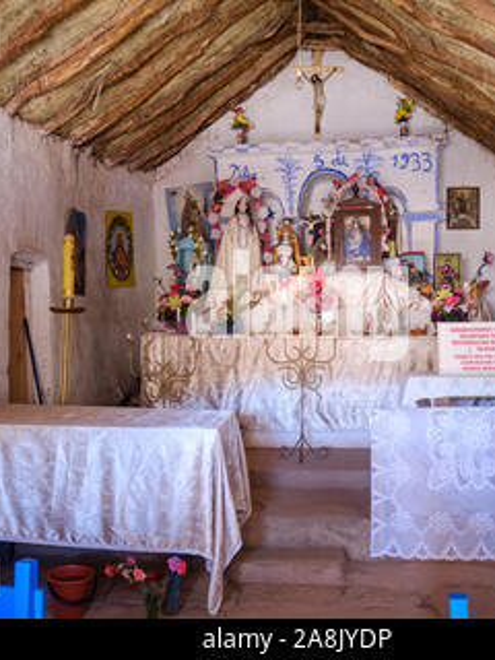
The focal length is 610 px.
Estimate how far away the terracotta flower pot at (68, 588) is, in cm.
327.1
